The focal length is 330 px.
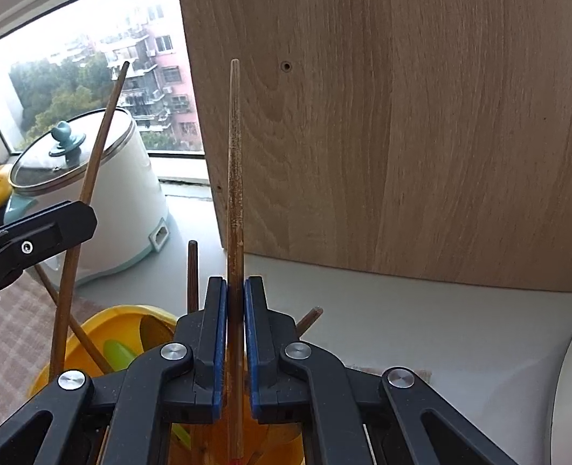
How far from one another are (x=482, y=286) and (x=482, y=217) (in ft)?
0.30

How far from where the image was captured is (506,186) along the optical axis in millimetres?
246

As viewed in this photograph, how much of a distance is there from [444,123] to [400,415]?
23.3 cm

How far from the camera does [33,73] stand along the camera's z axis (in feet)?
1.39

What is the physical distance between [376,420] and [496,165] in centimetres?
25.1

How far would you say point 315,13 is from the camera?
0.679ft

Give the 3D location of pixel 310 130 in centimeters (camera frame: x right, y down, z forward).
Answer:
(2.2, -8.4, 26.9)

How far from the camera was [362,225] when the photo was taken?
0.31 metres

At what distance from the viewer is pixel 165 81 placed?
0.41 metres

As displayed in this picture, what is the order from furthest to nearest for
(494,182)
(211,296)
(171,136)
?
(171,136) → (494,182) → (211,296)

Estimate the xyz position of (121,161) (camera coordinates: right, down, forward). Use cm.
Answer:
(-16.8, -7.1, 30.4)

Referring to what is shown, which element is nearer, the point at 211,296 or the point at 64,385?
the point at 64,385

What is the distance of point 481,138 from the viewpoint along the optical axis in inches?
9.05

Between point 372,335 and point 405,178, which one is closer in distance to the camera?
point 405,178

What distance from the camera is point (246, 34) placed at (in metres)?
0.23

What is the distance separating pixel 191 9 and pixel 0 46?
51.1 centimetres

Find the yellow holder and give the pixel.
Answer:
[69,360]

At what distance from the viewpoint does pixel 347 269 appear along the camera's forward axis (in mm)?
355
